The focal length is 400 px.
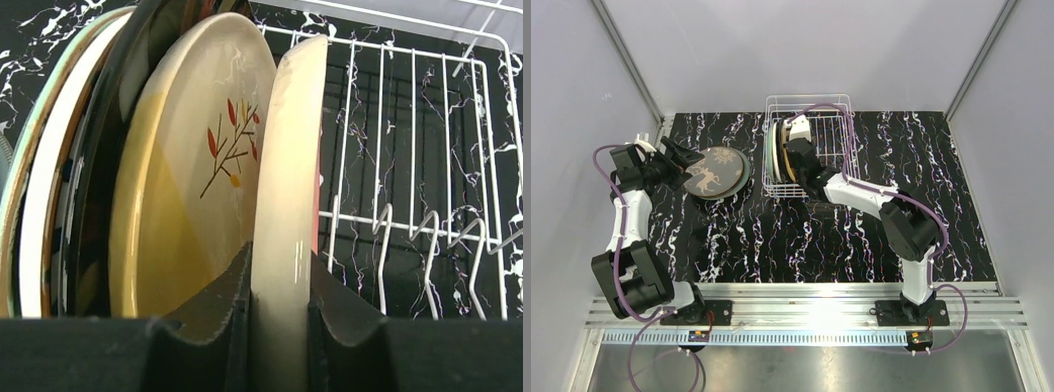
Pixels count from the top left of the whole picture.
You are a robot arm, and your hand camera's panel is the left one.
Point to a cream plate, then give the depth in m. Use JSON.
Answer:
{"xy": [297, 156], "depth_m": 0.098}

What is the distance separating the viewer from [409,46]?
0.41 metres

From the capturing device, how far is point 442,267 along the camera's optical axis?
12.48 inches

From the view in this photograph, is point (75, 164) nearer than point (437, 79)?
Yes

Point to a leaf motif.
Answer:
(212, 144)

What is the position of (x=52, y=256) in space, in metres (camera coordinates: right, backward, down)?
(-0.059, -0.114, 0.017)

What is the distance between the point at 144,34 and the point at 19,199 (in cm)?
6.1

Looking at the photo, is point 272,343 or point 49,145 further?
point 49,145

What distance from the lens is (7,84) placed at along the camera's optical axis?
37.4cm

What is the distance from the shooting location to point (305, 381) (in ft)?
0.28

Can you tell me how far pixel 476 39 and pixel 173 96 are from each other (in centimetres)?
40.1

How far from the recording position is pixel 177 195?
0.446 feet

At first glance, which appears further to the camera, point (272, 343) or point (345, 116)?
point (345, 116)

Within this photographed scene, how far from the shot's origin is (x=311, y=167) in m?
0.10

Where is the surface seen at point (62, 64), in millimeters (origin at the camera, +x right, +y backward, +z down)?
(-64, -130, -42)

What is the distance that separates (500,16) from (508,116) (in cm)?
10.1

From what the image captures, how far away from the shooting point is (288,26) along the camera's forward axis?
42.0 cm

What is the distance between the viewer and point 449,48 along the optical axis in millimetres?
413

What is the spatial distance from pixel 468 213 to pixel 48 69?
0.41 metres
